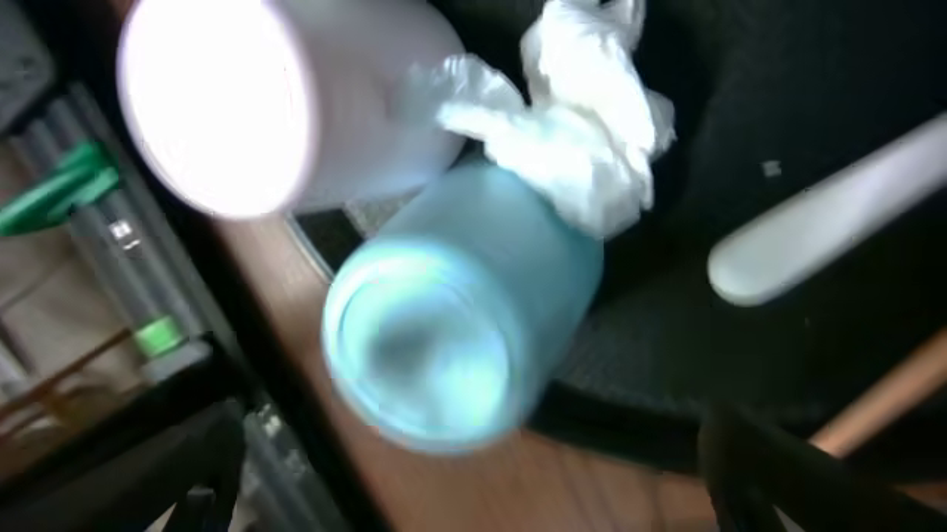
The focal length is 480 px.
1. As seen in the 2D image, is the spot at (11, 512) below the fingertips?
yep
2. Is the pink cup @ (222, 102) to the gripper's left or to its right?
left
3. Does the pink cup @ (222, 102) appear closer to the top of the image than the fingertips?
yep
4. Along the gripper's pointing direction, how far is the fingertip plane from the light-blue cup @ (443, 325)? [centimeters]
2.1 centimeters
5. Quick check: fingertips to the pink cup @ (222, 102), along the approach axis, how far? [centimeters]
4.0 centimeters
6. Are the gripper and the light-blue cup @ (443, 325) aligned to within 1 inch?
yep
